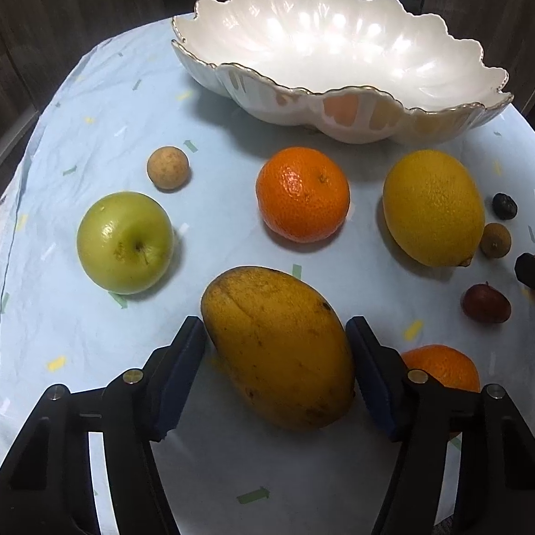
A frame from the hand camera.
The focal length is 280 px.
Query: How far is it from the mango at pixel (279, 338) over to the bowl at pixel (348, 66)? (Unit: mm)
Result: Around 257 millimeters.
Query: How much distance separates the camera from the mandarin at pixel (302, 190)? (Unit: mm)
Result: Around 119 millimeters.
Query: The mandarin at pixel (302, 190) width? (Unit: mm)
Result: Around 44 millimeters.
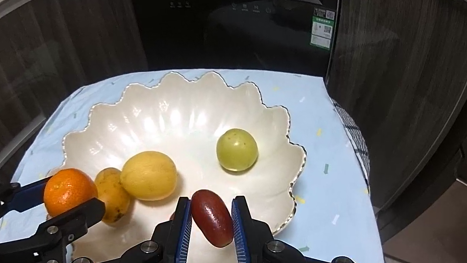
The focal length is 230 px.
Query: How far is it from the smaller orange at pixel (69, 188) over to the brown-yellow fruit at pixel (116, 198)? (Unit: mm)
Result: Around 97 millimeters.
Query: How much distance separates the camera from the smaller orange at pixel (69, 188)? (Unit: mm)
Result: Around 132 millimeters.
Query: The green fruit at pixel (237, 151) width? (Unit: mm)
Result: Around 46 millimeters.
